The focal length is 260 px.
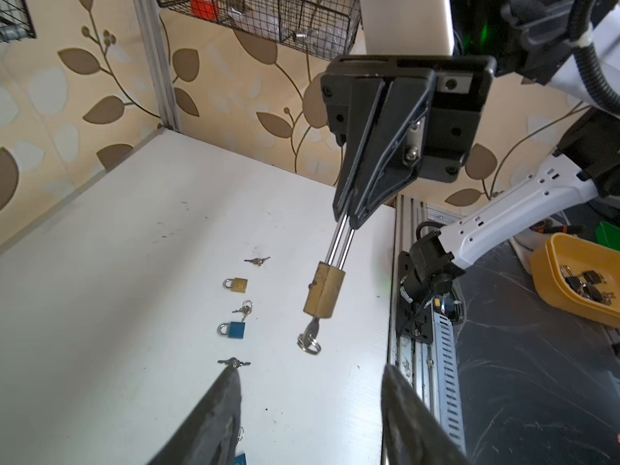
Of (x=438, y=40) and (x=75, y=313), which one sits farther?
(x=75, y=313)

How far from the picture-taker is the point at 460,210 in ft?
2.495

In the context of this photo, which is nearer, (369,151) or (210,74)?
(369,151)

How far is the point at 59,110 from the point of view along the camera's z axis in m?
0.518

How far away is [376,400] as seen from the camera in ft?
1.380

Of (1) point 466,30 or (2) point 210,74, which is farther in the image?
(2) point 210,74

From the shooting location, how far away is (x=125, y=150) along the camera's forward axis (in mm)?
693

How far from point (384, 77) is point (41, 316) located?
57.3 centimetres

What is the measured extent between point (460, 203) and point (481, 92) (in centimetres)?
69.2

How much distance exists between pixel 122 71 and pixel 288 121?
406 millimetres

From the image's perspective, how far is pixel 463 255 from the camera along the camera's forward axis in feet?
1.369

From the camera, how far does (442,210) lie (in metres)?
0.762

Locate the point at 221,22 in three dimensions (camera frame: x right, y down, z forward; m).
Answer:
(-0.166, -0.369, 0.489)

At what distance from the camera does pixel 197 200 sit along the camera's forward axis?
0.616 meters

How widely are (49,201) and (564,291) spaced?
3.623ft

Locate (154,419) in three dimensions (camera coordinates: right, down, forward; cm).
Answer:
(-21.4, 24.0, 35.9)

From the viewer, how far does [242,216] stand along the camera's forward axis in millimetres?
611
